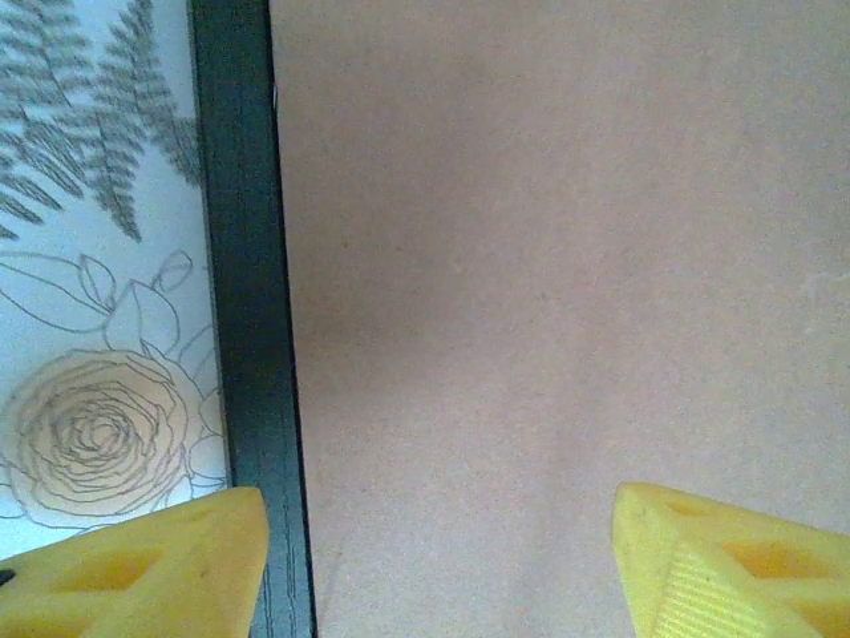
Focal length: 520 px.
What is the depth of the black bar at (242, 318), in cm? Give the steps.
Physical size ≈ 1.8 cm
Opposite edges: (216, 321), (289, 315)
Size in the image = √((289 - 216)² + (321 - 315)²) = 73 px
Depth = focal length × physical size / size in the image = 520 × 1.8 / 73 = 12.8 cm
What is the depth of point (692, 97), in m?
0.182
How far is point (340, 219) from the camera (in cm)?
13.1
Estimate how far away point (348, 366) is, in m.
0.132
